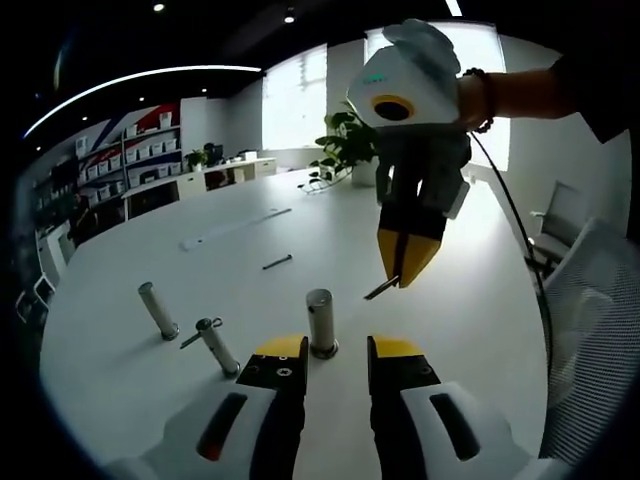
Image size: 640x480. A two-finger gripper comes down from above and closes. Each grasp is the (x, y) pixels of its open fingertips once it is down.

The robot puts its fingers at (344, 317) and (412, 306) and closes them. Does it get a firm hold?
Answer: No

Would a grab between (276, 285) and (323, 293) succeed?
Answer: No

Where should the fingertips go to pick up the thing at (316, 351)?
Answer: [[295, 325], [345, 323]]

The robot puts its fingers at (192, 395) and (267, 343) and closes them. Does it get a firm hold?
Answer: No

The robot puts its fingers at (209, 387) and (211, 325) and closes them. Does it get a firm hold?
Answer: Yes

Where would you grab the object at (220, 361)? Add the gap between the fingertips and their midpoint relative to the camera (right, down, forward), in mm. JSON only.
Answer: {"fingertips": [[189, 375], [233, 326]], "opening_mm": 60, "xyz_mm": [-93, 83, 130]}

